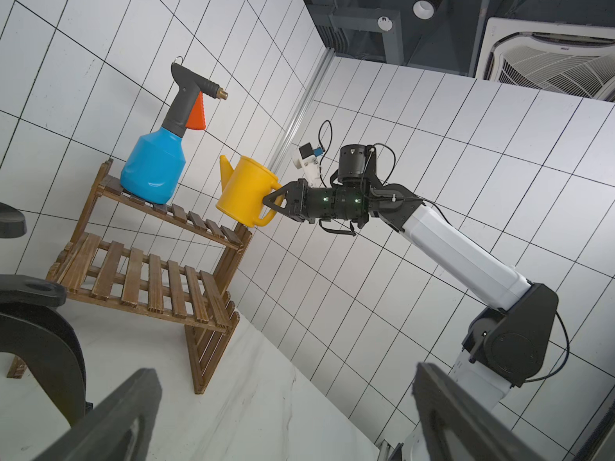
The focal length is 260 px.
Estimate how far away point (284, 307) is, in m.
0.884
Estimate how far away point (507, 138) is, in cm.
64.5
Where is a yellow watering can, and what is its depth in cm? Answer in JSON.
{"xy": [248, 181], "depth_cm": 50.4}
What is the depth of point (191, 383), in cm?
52.4
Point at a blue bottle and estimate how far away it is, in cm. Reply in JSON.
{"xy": [151, 172], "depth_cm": 47.1}
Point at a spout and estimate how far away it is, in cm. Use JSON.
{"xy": [227, 170], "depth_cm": 54.7}
